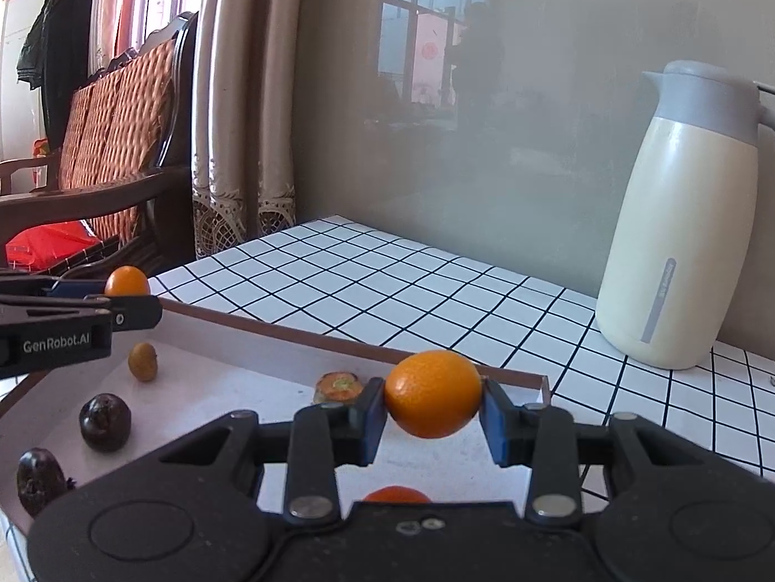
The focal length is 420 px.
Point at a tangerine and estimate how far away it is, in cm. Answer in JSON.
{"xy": [433, 393], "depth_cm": 13.0}
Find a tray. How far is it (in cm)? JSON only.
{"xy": [217, 363], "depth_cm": 29.2}
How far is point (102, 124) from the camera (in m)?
0.91
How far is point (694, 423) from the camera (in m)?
0.28
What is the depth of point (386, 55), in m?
0.54
